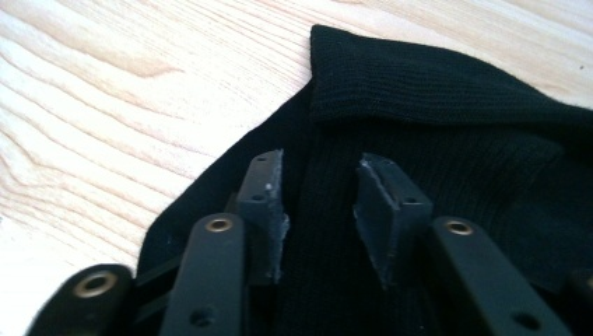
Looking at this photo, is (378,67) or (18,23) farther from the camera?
(18,23)

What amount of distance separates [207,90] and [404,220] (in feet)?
0.337

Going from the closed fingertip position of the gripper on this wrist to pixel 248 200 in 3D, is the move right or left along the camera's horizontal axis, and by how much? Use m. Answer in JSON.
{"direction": "left", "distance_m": 0.020}

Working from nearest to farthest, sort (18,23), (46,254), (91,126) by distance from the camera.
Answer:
(46,254), (91,126), (18,23)

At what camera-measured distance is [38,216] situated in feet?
0.345

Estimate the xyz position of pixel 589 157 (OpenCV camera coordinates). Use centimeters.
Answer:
(11.3, -0.4, 11.6)

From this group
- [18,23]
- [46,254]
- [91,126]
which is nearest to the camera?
[46,254]

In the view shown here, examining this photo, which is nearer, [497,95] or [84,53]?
[497,95]

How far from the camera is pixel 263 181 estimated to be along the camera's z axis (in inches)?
3.16

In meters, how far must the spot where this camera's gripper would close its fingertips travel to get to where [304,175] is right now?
0.011

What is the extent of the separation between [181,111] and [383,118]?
0.083 metres

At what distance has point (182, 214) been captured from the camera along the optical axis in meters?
0.093

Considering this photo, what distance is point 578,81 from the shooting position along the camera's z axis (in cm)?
15.4

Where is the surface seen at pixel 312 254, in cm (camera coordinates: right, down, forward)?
(0.5, 2.6, 9.3)

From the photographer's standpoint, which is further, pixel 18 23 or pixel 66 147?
pixel 18 23

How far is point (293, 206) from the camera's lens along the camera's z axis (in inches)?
3.93

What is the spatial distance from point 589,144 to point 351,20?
0.119m

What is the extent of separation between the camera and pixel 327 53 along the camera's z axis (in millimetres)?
125

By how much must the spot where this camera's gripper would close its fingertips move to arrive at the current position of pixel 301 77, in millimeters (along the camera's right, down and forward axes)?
(-6, -49, 30)

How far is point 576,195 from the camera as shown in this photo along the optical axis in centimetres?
11.1

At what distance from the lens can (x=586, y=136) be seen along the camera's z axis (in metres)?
0.110

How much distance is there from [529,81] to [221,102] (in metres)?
0.152

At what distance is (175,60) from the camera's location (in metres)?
0.142

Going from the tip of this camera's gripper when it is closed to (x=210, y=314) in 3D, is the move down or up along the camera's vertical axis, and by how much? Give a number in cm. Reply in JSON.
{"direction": "down", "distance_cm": 1.6}

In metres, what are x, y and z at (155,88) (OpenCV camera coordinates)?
(-0.062, -0.035, 0.134)

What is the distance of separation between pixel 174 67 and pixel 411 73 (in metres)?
0.104

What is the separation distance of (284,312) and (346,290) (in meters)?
0.019
